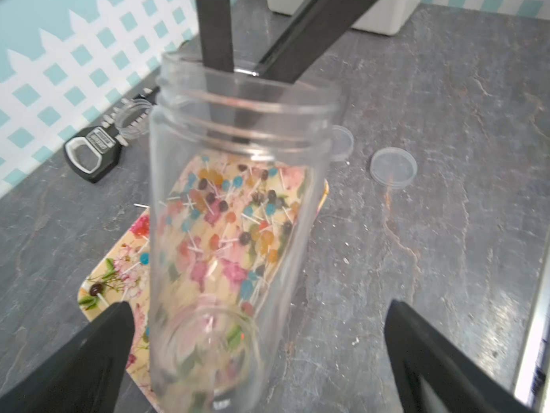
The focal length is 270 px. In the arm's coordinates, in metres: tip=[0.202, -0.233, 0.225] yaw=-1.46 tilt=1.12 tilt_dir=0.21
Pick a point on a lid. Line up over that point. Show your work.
Lid: pixel (393, 164)
Going straight down, the gripper lands at: (297, 357)
Offset right in the picture ≈ 0.148 m
Offset up in the picture ≈ 0.201 m
Picture right, in the arm's axes = (cos(yaw), sin(yaw)) = (cos(-1.46), sin(-1.46)) = (0.111, -0.994)
Picture up, in the arm's axes = (-sin(yaw), cos(yaw)) = (0.994, 0.111)
Move = offset right · picture right + offset up · picture up = 0.148 · (0.111, -0.994) + 0.201 · (0.994, 0.111) = (0.216, -0.125) m
New position = tip + move = (0.202, -0.233) + (0.216, -0.125) = (0.418, -0.358) m
Distance to move = √(0.216² + (-0.125)²) = 0.250 m
Lined up before the move (within 0.02 m)? 0.250 ≥ 0.02, so no
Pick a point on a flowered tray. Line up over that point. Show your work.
Flowered tray: pixel (124, 283)
Going straight down, the gripper lands at: (297, 357)
Offset right in the picture ≈ -0.211 m
Offset up in the picture ≈ 0.075 m
Picture right, in the arm's axes = (cos(yaw), sin(yaw)) = (cos(-1.46), sin(-1.46)) = (0.111, -0.994)
Picture up, in the arm's axes = (-sin(yaw), cos(yaw)) = (0.994, 0.111)
Move = offset right · picture right + offset up · picture up = -0.211 · (0.111, -0.994) + 0.075 · (0.994, 0.111) = (0.051, 0.218) m
New position = tip + move = (0.202, -0.233) + (0.051, 0.218) = (0.253, -0.015) m
Distance to move = √(0.051² + 0.218²) = 0.224 m
Lined up before the move (within 0.02 m)? 0.224 ≥ 0.02, so no
